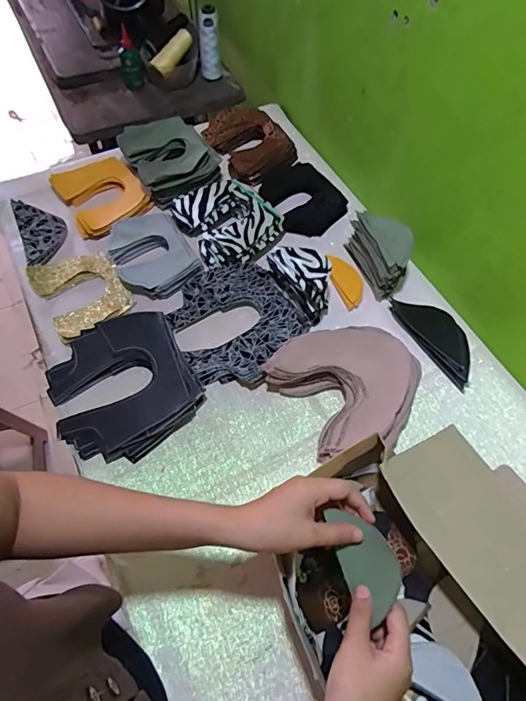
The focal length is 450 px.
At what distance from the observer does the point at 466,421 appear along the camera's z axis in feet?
2.048

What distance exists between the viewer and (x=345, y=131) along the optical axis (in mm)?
799

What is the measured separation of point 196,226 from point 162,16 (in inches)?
23.82

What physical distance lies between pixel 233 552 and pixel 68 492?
24.1 cm

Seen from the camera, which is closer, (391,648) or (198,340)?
(391,648)

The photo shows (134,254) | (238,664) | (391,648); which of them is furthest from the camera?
(134,254)

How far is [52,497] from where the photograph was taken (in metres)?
0.363

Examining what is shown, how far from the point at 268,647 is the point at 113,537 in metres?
0.238

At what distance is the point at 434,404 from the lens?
0.638 meters

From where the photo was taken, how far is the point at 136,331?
0.656 meters

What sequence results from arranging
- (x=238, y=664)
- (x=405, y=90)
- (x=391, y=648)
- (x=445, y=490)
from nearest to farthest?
(x=391, y=648)
(x=238, y=664)
(x=445, y=490)
(x=405, y=90)

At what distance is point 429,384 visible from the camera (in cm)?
65.5

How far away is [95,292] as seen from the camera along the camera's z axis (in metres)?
0.713

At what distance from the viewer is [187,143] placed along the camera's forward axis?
2.667ft

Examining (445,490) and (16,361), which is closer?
(445,490)

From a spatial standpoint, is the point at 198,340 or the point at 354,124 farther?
the point at 354,124

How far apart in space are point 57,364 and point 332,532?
0.460 m

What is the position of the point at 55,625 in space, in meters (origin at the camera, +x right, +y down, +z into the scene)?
(-0.128, 0.169, 0.277)

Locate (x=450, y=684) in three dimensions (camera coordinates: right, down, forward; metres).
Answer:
(0.188, 0.334, 0.449)

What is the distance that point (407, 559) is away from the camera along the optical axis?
0.510 m

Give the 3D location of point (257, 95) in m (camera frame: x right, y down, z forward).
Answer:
(-0.012, -0.565, 0.998)

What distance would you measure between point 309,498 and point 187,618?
0.774 ft

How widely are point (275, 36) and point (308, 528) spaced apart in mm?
914
